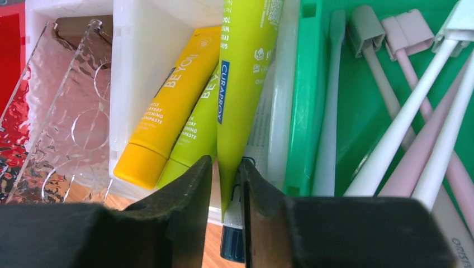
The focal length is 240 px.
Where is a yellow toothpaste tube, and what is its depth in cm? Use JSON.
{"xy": [145, 156], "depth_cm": 15.5}
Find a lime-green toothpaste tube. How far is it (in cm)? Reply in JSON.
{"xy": [251, 20], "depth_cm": 10.6}
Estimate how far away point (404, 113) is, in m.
0.135
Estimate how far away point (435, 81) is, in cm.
14.9
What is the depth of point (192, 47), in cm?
20.2
